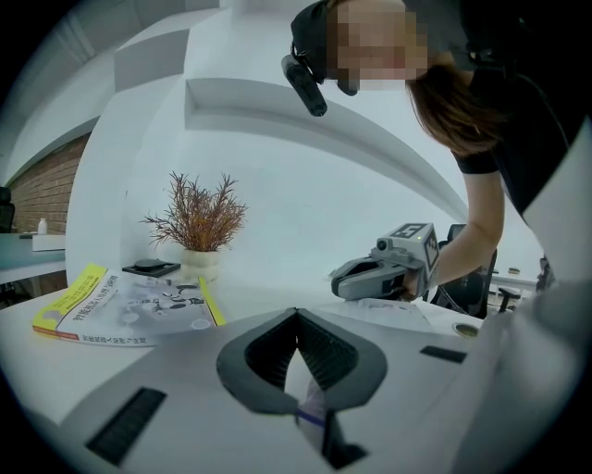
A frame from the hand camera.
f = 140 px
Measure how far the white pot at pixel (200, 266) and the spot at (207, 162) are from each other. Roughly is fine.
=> about 44cm
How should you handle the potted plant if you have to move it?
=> Hold the pot, not the brittle stems
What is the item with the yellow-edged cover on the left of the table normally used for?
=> It is a book or magazine, normally used for reading.
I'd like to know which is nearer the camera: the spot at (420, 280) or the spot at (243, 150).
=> the spot at (420, 280)
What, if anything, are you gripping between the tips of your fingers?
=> Nothing at the tips
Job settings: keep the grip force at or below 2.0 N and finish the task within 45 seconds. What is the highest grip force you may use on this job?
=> The highest grip force you may use is 2.0 N.
